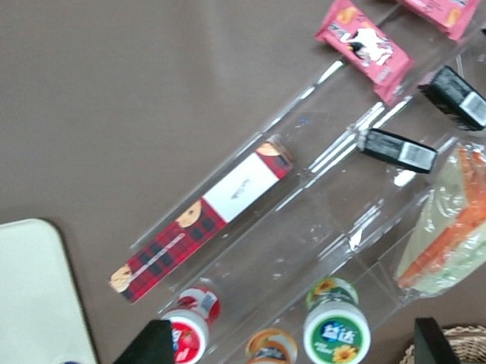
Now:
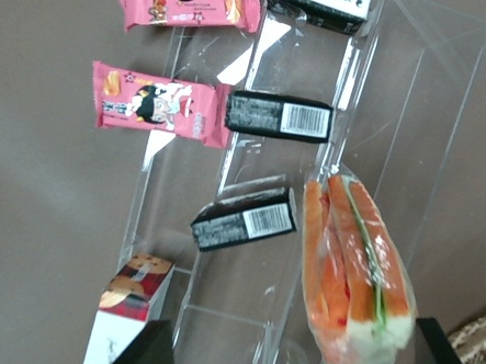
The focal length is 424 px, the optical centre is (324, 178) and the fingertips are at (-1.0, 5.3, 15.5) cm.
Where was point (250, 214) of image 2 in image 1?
[409, 145]
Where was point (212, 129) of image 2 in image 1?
[389, 83]
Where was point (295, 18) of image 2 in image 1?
out of view
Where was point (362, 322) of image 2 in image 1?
out of view
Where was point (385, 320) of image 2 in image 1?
out of view
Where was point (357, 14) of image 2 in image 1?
out of view
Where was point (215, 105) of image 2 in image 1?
[401, 69]
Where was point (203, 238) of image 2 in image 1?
[372, 142]
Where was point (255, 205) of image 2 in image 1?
[414, 142]
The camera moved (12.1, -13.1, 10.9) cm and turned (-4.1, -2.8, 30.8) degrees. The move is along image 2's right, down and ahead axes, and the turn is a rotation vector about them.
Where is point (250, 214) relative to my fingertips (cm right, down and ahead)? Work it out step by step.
In image 1: (409, 145)
Lens distortion: small
Without the rotation = (409, 145) rotated by (4.1, 2.8, -30.8) degrees = (393, 70)
Shift in y = 70 - 214 = -144 px
Pixels from centre = 70 - 178 = -108 px
Depth = (focal length × move down - pixels from centre × move ahead) / shift = (424 × (-13.1) - (-108) × 10.9) / (-144) = (-5554.4 - (-1177.2)) / (-144) = -4377.2 / (-144) = 30.4 cm
Right of the camera = (x - centre x) × depth / focal length = (250 - 324) × 30.4 / 424 = -5.3 cm
Down from the camera = (y - centre y) × depth / focal length = (214 - 178) × 30.4 / 424 = 2.6 cm
Offset = (right, down, depth) - fingertips = (-5.3, 2.6, 30.4) - (-1.0, 5.3, 15.5) = (-4.3, -2.7, 14.9) cm
Would closing now pinch that exact spot? no
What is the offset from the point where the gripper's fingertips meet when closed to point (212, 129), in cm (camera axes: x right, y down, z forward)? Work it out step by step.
In image 1: (389, 83)
Lens distortion: small
Without the rotation = (389, 83) rotated by (4.1, 2.8, -30.8) degrees = (343, 25)
Shift in x = 343 - 212 = 131 px
Pixels from centre = 343 - 324 = 19 px
Depth = (focal length × move right - pixels from centre × move ahead) / shift = (424 × 12.1 - 19 × 10.9) / 131 = (5130.4 - 207.1) / 131 = 4923.3 / 131 = 37.6 cm
Right of the camera = (x - centre x) × depth / focal length = (212 - 324) × 37.6 / 424 = -9.9 cm
Down from the camera = (y - centre y) × depth / focal length = (129 - 178) × 37.6 / 424 = -4.3 cm
Offset = (right, down, depth) - fingertips = (-9.9, -4.3, 37.6) - (-1.0, 5.3, 15.5) = (-8.9, -9.6, 22.1) cm
Would closing now pinch that exact spot? no
